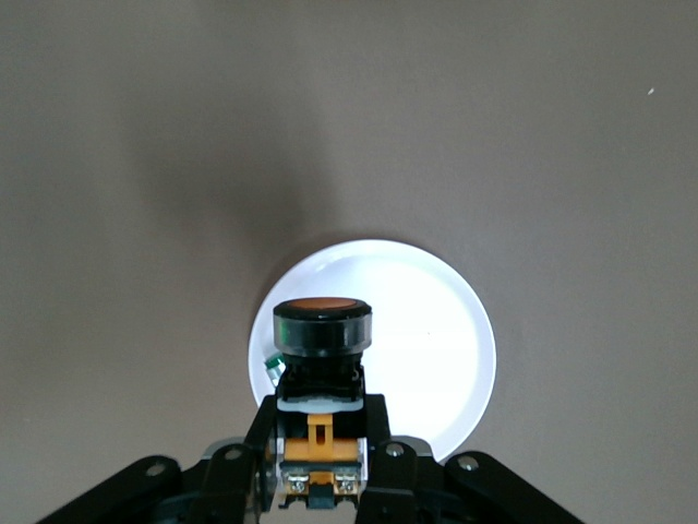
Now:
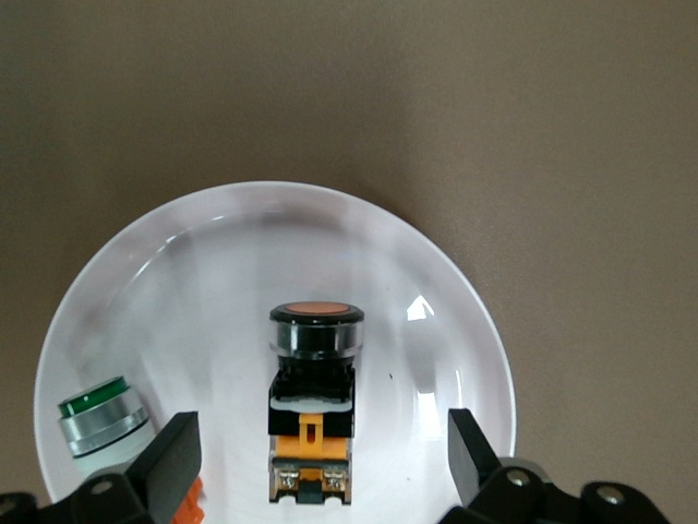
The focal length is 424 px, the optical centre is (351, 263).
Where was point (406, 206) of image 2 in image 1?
[428, 243]
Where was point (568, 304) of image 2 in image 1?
[518, 285]
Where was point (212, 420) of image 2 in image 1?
hidden
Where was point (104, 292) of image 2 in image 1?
[276, 304]
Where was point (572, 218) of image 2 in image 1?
[515, 240]
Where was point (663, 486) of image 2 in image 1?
[577, 375]
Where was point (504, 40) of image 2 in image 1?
[471, 152]
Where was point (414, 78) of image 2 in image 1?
[426, 175]
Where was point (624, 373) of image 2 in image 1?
[551, 318]
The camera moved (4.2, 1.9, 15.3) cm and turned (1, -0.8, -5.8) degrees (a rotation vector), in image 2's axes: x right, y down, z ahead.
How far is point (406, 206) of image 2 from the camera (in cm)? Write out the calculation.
Same point in image 1: (428, 243)
Lens distortion: small
With the camera's turn undone = (428, 243) rotated by (-1, 0.8, 5.8) degrees = (435, 259)
Parallax in y = 259 - 206 = 53 px
Pixels from centre = 259 - 263 = -4 px
Depth = (focal length * move down - pixels from centre * move ahead) / parallax = (424 * 1.9 - (-4) * 15.3) / 53 = (805.6 - (-61.2)) / 53 = 866.8 / 53 = 16.4 cm
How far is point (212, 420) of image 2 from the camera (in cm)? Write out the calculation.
Same point in image 1: hidden, so can't triangulate
Depth ~ 17.7 cm
